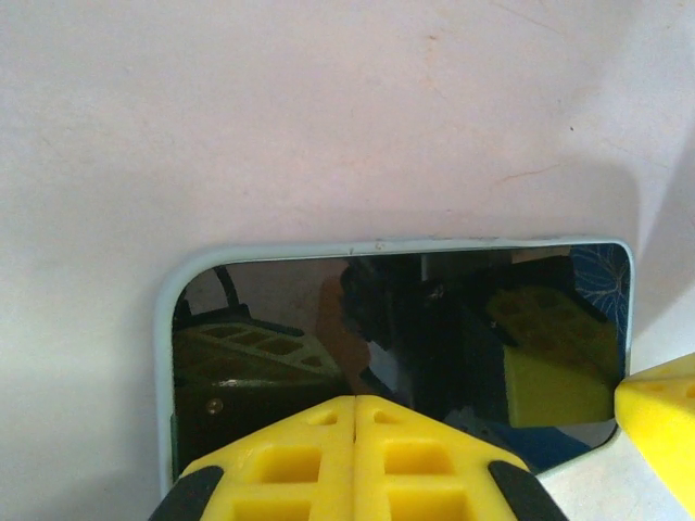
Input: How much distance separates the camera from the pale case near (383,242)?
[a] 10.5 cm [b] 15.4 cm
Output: [a]
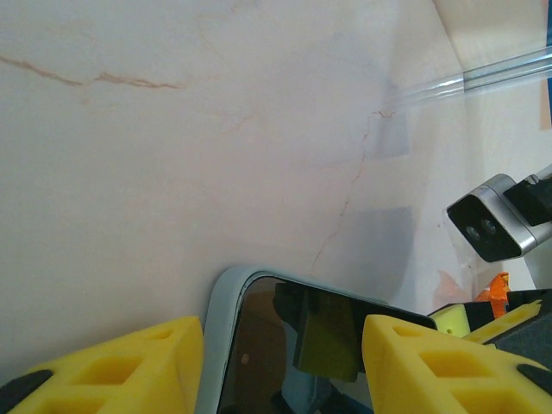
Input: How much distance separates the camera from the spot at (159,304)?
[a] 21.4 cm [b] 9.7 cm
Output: [b]
